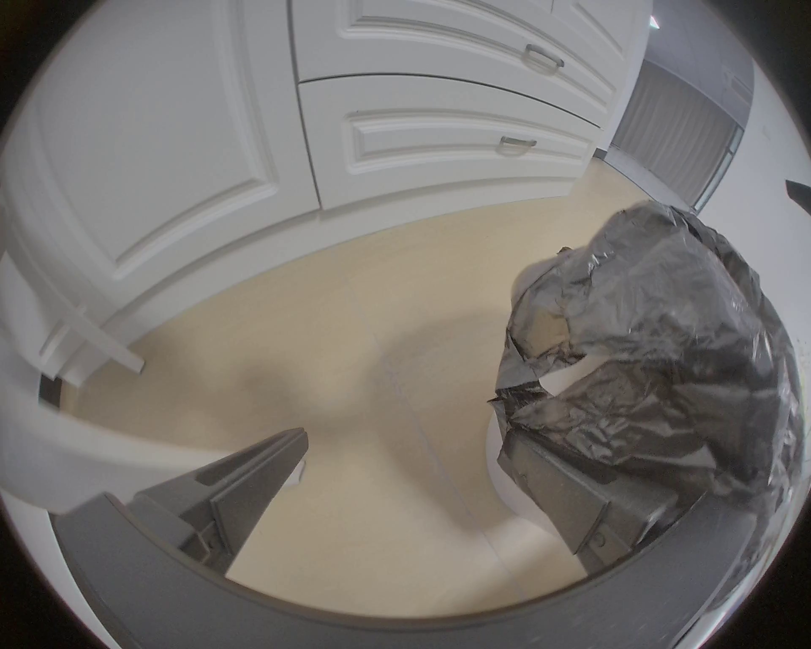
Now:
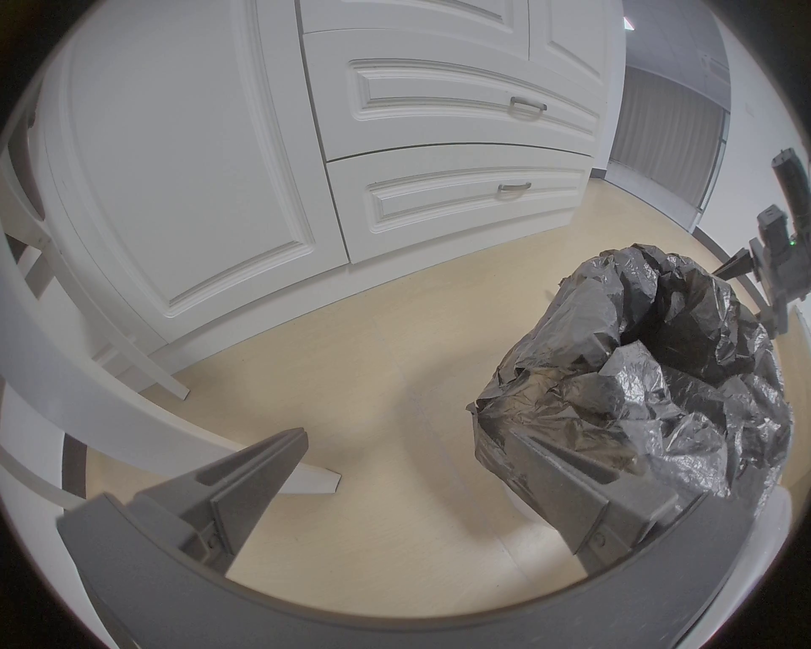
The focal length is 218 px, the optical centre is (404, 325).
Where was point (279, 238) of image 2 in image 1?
[236, 176]
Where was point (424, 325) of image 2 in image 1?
[406, 285]
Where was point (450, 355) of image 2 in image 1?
[435, 321]
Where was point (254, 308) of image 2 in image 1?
[209, 263]
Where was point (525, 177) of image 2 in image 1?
[531, 133]
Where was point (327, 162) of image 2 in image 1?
[300, 83]
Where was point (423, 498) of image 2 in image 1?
[400, 488]
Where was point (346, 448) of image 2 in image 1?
[311, 428]
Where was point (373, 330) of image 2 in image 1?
[346, 289]
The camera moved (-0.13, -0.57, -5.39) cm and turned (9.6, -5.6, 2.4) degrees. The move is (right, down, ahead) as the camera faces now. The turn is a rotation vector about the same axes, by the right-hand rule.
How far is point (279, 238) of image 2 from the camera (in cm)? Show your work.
In image 1: (236, 176)
Lens distortion: too large to triangulate
Depth by eye ≈ 30.0 cm
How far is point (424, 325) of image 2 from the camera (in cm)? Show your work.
In image 1: (406, 285)
Lens distortion: small
Corrected for the turn = (406, 285) rotated by (-9.6, 5.6, -2.4) degrees = (426, 321)
Parallax in y = 321 − 325 = -4 px, too small to triangulate
Depth by eye ≈ 39.8 cm
